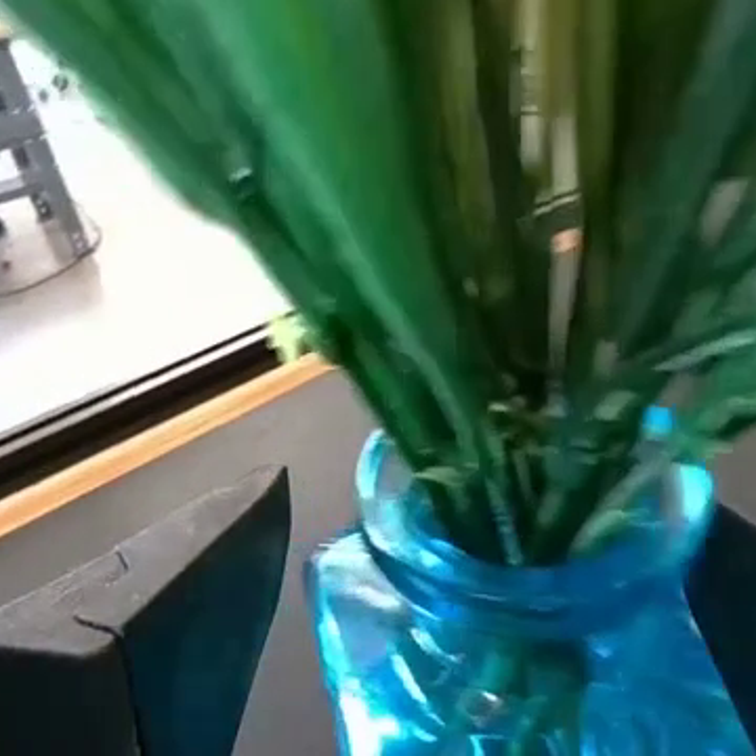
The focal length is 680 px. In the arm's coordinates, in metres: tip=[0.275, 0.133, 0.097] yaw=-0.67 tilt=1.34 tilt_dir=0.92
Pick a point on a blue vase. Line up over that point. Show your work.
Blue vase: at (492, 660)
Spot straight below the gripper: below the picture
Gap right in the picture ~ -0.002 m
Gap up in the picture ~ -0.020 m, ignoring height (the point only appears above the landing spot because of the viewpoint)
Picture right, in the arm's axes = (cos(yaw), sin(yaw)) = (cos(-0.67), sin(-0.67)) = (0.784, -0.621)
Picture up, in the arm's axes = (-sin(yaw), cos(yaw)) = (0.621, 0.784)
Move = gap right * picture right + gap up * picture up = -0.002 * (0.784, -0.621) + (-0.020) * (0.621, 0.784) = (-0.014, -0.014) m
Target = tip + move = (0.275, 0.133) + (-0.014, -0.014) = (0.261, 0.119) m
Distance to move = sqrt((-0.014)**2 + (-0.014)**2) = 0.01980 m
Lined up before the move (within 0.02 m)? 0.01980 < 0.02, so yes
